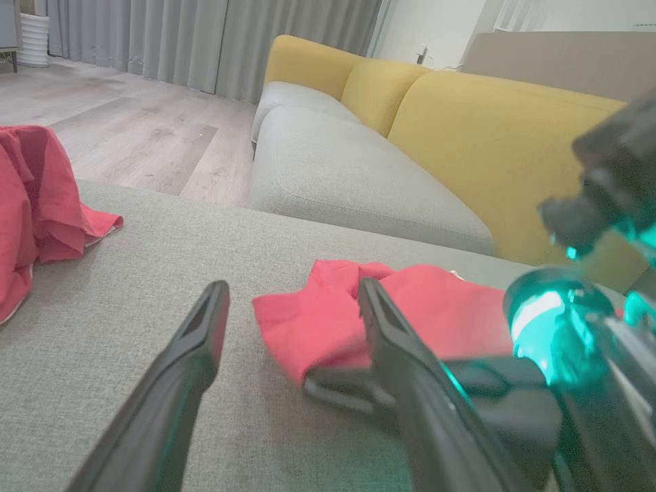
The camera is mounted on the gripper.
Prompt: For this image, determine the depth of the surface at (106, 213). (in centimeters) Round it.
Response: around 32 cm

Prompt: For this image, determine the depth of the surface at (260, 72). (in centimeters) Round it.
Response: around 345 cm

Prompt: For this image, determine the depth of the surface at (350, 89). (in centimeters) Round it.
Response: around 255 cm

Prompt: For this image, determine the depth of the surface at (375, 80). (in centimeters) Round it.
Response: around 202 cm

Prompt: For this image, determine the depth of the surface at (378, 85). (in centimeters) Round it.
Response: around 196 cm

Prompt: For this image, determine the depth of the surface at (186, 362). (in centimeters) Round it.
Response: around 7 cm

